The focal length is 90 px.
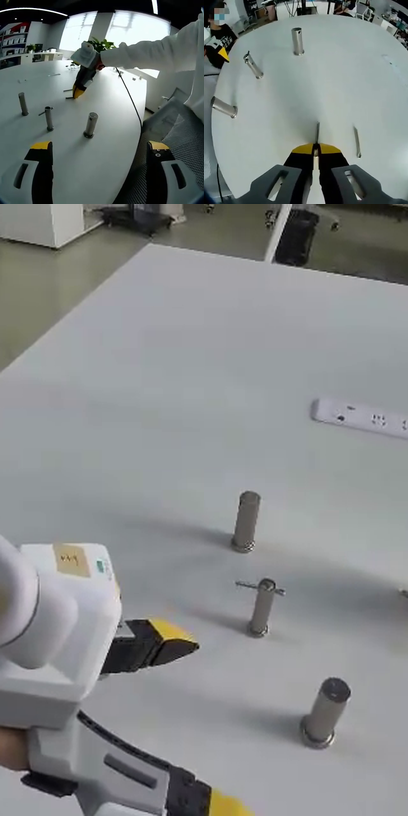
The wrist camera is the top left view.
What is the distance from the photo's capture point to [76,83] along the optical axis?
32.7 cm

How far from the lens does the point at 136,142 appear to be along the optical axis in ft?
0.766

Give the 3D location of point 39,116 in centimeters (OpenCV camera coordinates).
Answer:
(-17.4, 4.2, 20.7)

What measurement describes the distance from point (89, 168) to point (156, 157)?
0.430 ft

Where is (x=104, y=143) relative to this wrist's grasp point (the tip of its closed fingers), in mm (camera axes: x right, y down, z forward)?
(7, 40, 91)

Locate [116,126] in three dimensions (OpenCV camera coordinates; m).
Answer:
(0.048, 0.076, 0.274)

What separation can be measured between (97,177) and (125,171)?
0.065 meters

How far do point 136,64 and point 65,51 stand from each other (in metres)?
4.049

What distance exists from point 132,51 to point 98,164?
30.6 cm

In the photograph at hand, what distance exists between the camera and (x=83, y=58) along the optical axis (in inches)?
9.51

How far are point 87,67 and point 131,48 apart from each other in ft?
0.490

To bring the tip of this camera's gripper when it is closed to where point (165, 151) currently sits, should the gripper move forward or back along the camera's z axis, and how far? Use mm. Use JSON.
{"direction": "back", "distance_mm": 44}

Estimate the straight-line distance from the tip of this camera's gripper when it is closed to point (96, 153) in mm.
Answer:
80

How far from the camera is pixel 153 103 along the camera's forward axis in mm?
2174

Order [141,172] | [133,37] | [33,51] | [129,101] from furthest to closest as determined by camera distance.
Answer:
[33,51] → [133,37] → [129,101] → [141,172]

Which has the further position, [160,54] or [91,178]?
[160,54]

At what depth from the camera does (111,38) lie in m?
2.226

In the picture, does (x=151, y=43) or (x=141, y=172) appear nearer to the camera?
(x=141, y=172)

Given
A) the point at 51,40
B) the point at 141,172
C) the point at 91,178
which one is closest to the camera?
the point at 91,178

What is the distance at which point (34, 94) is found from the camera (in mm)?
285

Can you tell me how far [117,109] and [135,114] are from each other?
0.272ft

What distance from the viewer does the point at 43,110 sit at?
23.2cm

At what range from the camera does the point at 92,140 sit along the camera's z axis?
203 mm

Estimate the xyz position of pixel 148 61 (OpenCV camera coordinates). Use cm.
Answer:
(14.0, -12.3, 22.8)

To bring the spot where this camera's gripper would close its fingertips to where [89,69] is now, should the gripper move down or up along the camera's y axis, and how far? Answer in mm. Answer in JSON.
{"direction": "up", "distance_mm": 169}

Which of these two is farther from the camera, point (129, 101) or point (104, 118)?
point (129, 101)

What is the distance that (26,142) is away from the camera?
13.2cm
